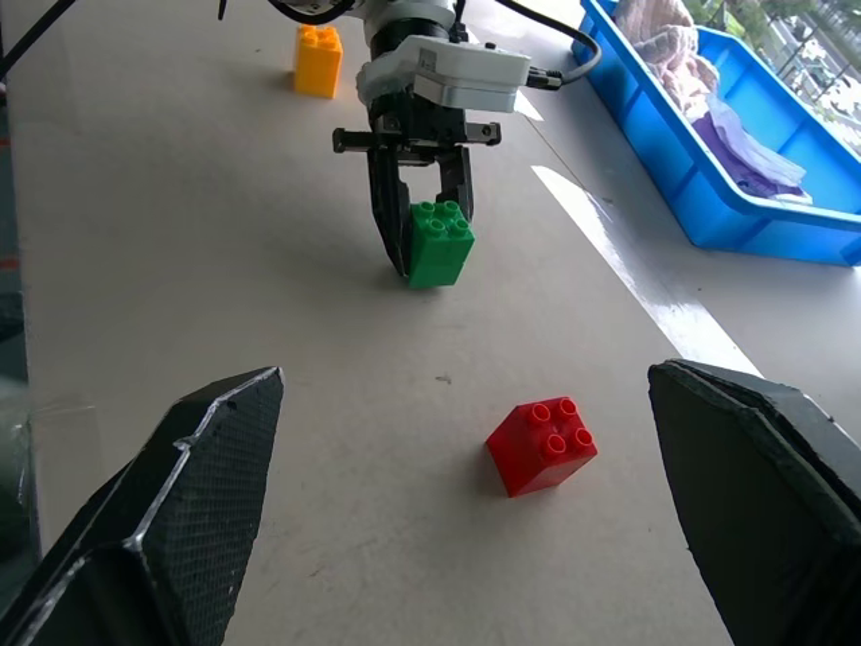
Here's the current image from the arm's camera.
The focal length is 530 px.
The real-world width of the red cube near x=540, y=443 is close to 1.8 in.
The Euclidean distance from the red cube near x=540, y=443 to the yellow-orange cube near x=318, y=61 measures 11.6 in.
